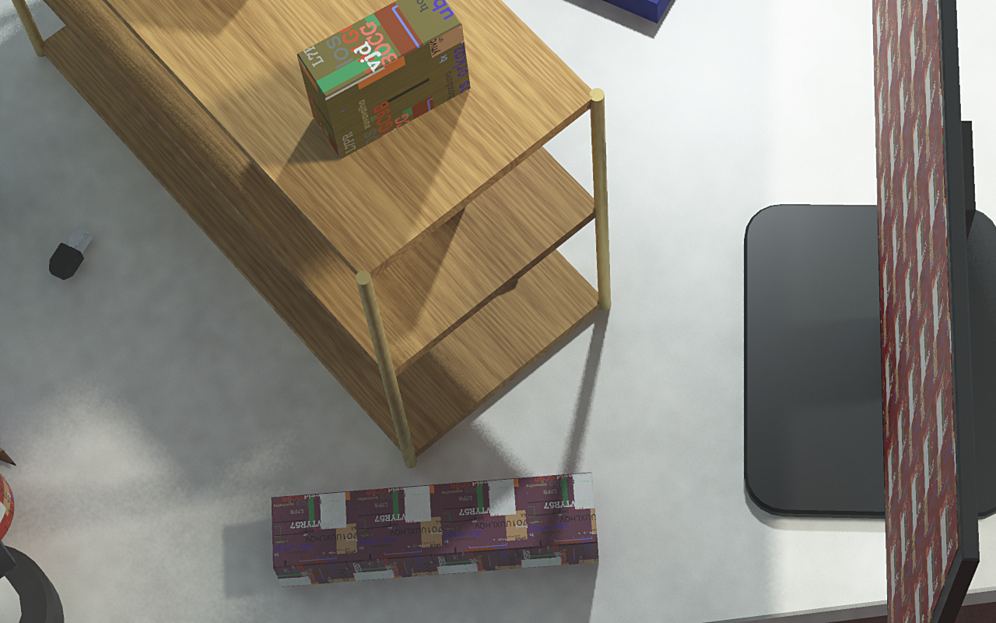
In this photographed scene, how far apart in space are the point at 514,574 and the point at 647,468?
4.37 inches

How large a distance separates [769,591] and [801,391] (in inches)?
5.30

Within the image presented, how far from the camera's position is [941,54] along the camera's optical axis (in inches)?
46.49

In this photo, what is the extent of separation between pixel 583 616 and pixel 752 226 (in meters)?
0.291

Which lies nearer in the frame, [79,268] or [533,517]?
[533,517]

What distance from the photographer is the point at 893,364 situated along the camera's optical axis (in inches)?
54.82

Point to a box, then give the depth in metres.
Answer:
(434,529), 1.501 metres

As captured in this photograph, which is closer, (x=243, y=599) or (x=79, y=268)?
(x=243, y=599)

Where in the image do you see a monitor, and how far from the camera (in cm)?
[922,333], 124.2 cm

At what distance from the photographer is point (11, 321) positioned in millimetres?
1621

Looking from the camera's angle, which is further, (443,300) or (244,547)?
(244,547)

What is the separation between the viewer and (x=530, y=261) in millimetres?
1452

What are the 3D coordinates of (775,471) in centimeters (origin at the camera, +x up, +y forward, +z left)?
(-10.3, 153.6, -17.8)

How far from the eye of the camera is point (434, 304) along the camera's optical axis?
1.444m

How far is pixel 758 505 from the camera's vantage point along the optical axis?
153.4cm

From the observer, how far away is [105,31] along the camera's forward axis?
153.5cm

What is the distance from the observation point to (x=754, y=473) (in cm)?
153.7

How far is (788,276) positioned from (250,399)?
14.41 inches

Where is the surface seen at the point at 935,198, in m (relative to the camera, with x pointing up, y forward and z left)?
(0.056, 1.191, -0.218)
